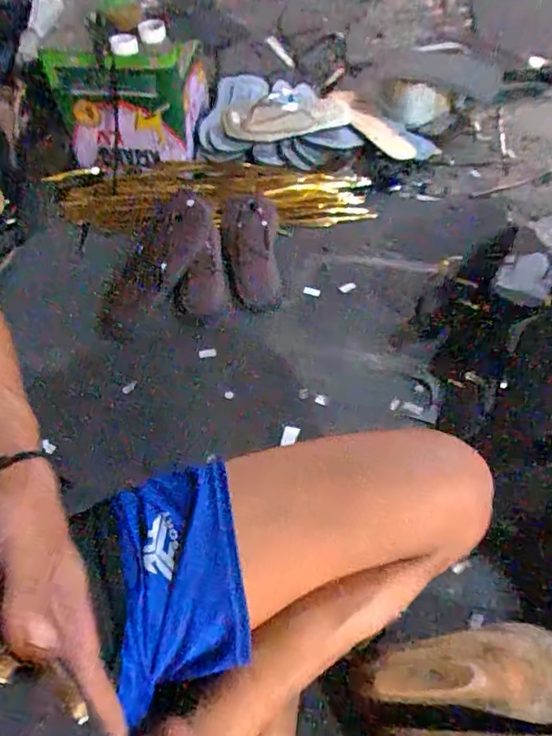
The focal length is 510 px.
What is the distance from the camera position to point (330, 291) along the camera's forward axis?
2.678ft

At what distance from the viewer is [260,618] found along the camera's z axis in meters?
0.427

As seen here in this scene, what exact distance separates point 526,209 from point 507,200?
35 millimetres

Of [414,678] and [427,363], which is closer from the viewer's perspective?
[414,678]

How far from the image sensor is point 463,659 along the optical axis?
0.462m

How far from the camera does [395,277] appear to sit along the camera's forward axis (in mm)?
826

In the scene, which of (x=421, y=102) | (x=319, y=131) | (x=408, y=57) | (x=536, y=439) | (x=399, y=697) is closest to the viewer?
(x=399, y=697)

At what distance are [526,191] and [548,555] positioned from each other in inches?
27.35

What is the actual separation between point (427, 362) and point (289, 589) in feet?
1.296

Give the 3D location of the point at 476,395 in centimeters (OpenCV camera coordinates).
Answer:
(25.4, 3.5, 65.8)

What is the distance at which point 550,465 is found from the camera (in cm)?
56.8

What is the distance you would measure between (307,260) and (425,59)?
75.6 centimetres

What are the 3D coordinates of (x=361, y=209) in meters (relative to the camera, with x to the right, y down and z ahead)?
(0.159, -0.295, 0.967)

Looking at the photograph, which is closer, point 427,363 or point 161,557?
point 161,557

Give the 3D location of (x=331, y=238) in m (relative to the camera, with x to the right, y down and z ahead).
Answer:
(0.096, -0.225, 0.895)

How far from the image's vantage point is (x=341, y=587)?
0.422 m

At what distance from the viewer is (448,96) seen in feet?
3.510

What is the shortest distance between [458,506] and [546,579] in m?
0.210

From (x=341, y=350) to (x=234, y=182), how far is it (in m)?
0.384

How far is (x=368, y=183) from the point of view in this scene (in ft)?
3.268

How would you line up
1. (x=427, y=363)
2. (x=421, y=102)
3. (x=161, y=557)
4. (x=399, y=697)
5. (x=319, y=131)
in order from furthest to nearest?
(x=421, y=102) > (x=319, y=131) > (x=427, y=363) > (x=399, y=697) > (x=161, y=557)

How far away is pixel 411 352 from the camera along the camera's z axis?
0.730 metres

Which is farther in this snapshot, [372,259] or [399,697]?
[372,259]
